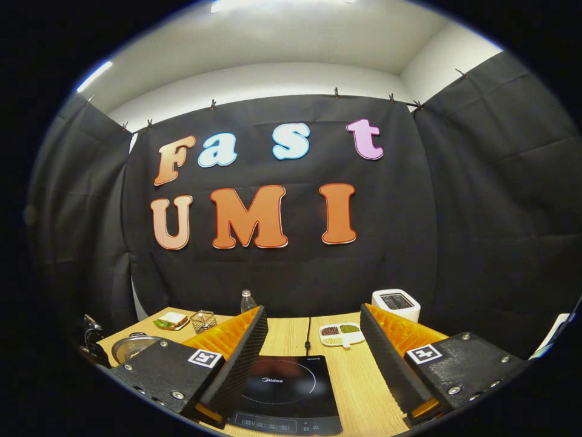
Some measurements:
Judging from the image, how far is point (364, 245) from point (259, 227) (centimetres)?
roughly 48.6 centimetres
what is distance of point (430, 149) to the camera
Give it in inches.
roughly 32.3 inches
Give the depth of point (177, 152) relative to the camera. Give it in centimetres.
roughly 90.8 centimetres
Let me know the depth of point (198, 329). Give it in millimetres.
roughly 568 millimetres
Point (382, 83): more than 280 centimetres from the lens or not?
no
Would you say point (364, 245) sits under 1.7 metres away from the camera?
yes
